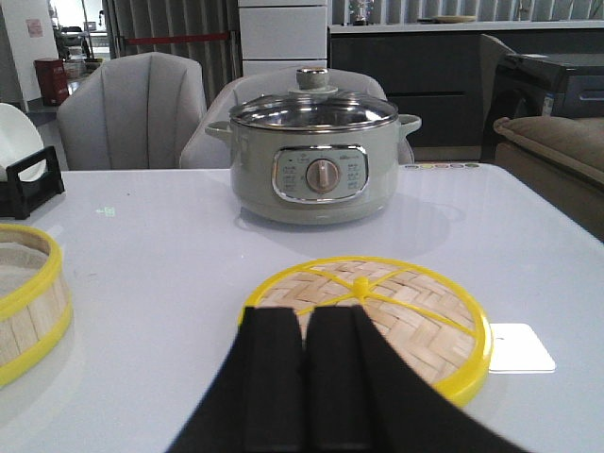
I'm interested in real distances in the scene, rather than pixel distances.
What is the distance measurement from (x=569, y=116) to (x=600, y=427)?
1628mm

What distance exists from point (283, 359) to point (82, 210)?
69.1 cm

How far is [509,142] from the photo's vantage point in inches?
63.77

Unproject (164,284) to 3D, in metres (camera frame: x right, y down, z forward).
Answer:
(-0.146, 0.075, 0.506)

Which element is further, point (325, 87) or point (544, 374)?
point (325, 87)

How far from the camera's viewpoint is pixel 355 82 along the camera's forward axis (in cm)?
102.2

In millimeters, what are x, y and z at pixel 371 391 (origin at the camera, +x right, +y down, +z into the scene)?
(13, 31, 83)

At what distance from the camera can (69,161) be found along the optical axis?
60.17 inches

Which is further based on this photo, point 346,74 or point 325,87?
point 346,74

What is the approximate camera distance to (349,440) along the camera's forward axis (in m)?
0.077

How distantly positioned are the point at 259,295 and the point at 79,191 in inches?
19.21

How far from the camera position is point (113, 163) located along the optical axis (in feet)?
5.202

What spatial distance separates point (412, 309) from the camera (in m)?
0.394

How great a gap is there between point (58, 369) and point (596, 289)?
517 millimetres

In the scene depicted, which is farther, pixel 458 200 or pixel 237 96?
pixel 237 96

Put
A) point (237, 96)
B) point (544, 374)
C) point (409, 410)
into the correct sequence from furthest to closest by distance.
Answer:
1. point (237, 96)
2. point (544, 374)
3. point (409, 410)

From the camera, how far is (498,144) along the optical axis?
168.4cm

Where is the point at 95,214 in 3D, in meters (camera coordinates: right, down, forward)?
(-0.299, -0.001, 0.688)

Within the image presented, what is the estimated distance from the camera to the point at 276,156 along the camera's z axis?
57.4 centimetres

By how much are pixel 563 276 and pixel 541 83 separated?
1.521 meters

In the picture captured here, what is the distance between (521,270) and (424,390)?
0.496 metres

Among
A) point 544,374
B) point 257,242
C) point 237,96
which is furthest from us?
point 237,96

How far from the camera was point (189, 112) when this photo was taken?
1427 mm
